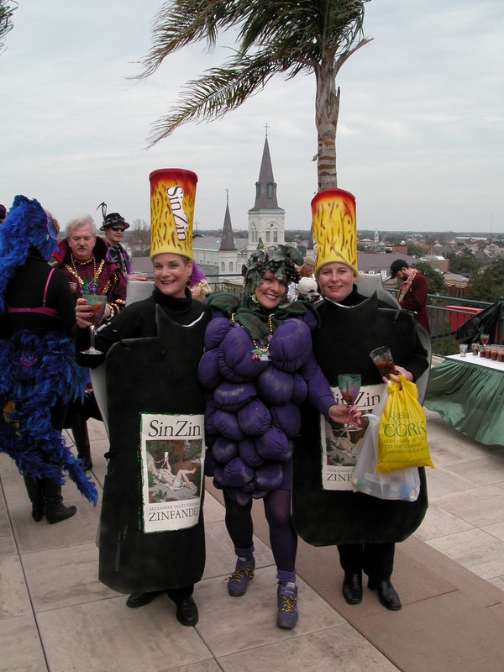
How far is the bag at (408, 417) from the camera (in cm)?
268.8
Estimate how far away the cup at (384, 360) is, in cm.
265.0
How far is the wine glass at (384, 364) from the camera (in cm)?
265.0
